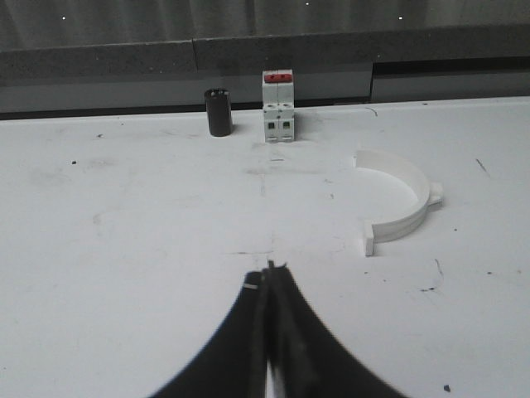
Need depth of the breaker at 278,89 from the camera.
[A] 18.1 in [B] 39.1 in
A
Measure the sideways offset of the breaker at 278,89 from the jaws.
0.5 in to the right
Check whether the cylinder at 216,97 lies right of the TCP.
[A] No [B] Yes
A
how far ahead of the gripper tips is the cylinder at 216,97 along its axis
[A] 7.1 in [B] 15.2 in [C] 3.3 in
B
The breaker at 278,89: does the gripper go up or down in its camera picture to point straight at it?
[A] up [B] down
A
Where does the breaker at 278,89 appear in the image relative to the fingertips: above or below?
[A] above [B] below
A
